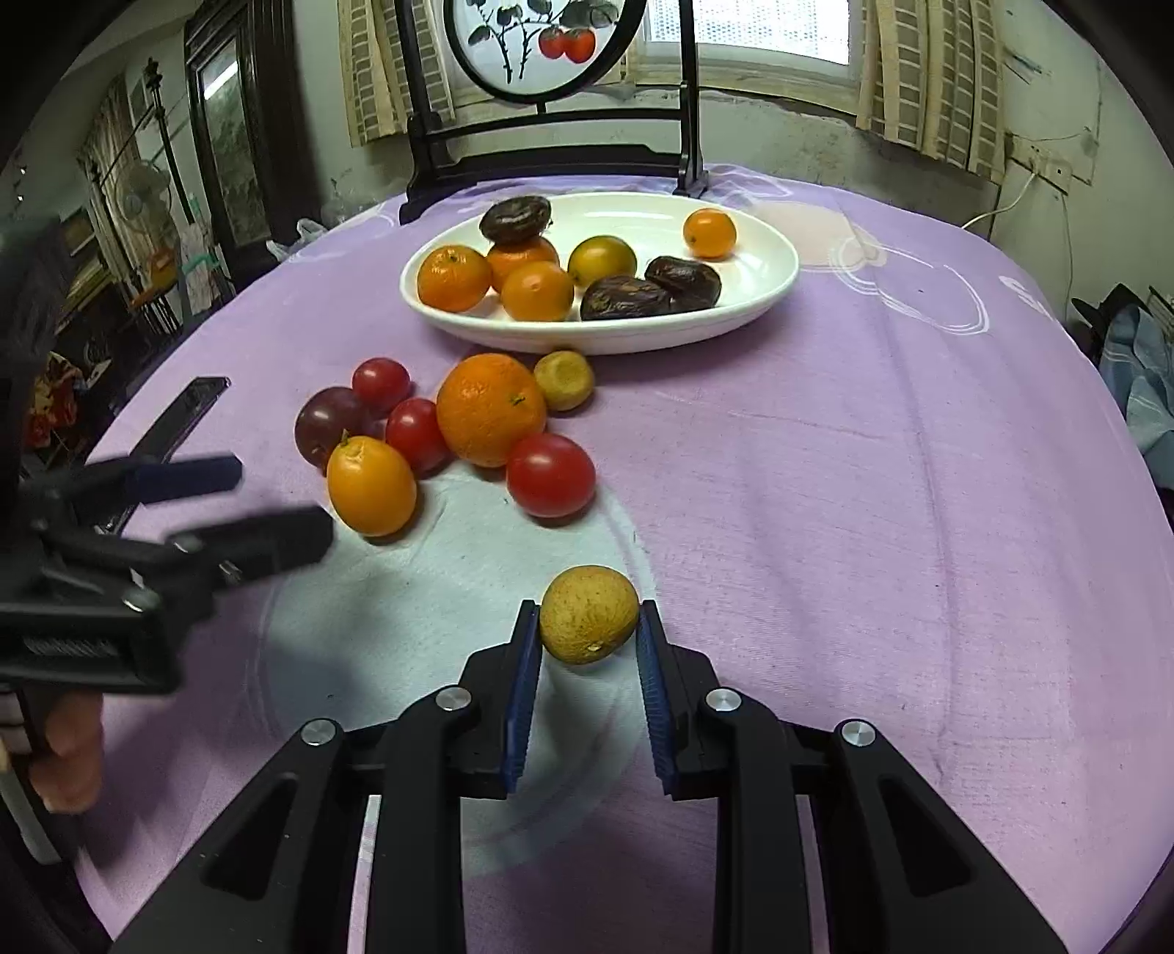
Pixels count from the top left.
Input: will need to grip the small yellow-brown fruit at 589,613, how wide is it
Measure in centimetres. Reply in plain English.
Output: The breadth of the small yellow-brown fruit at 589,613 is about 2.5 centimeters.
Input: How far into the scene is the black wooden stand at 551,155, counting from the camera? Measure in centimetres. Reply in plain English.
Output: Relative to the camera, the black wooden stand at 551,155 sits at a depth of 41.8 centimeters.
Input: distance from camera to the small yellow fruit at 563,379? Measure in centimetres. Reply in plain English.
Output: Seen from the camera, the small yellow fruit at 563,379 lies at a depth of 18.5 centimeters.
